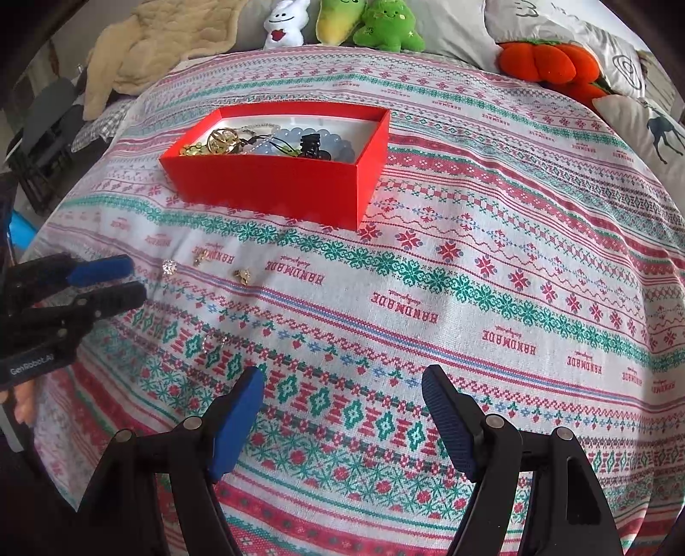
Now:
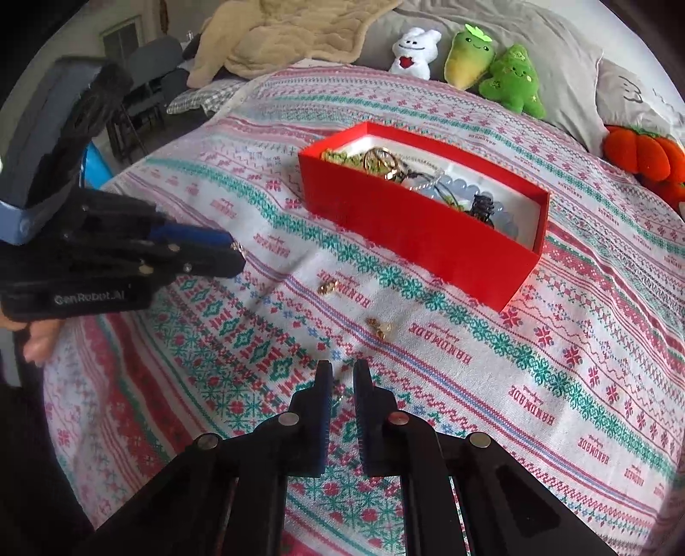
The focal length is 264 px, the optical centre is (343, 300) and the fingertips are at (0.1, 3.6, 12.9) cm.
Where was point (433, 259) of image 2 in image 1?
[284, 205]
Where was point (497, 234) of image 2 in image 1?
[323, 162]
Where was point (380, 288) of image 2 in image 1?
[240, 243]
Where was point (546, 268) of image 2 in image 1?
[410, 178]
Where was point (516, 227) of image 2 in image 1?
[352, 151]
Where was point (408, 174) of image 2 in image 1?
[249, 141]
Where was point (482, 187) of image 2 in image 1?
[320, 127]
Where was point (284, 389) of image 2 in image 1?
[176, 347]
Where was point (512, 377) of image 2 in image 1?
[372, 285]
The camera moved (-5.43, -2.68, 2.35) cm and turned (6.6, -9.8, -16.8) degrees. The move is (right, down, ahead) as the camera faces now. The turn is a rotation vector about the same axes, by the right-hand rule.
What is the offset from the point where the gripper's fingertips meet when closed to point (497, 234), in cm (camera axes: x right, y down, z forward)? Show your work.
Same point in image 1: (323, 162)
Lens distortion: too large to triangulate
Depth ≈ 11.8 cm
Right of the camera ≈ 8.1 cm
Down from the camera ≈ -3.5 cm
Offset = (right, down, depth) - fingertips = (8.1, -3.5, 11.8) - (0.1, 3.6, 12.9) = (8.0, -7.1, -1.1) cm
Is that point where the fingertips would close? no
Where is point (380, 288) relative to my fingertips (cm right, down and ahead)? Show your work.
Same point in image 1: (240, 243)
Lens distortion: too large to triangulate
Depth ≈ 16.7 cm
Right of the camera = (x - centre x) * depth / focal length = (380 - 343) * 16.7 / 264 = 2.3 cm
Down from the camera = (y - centre y) * depth / focal length = (288 - 300) * 16.7 / 264 = -0.8 cm
Offset = (right, down, depth) - fingertips = (2.3, -0.8, 16.7) - (0.1, 3.6, 12.9) = (2.2, -4.4, 3.8) cm
Is that point where the fingertips would close? no
